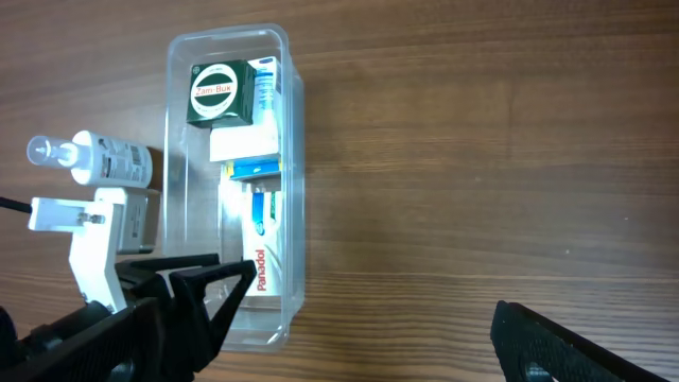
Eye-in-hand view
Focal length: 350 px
[INFO] the green box at (222, 94) from gripper fingertips: 0.30 meters
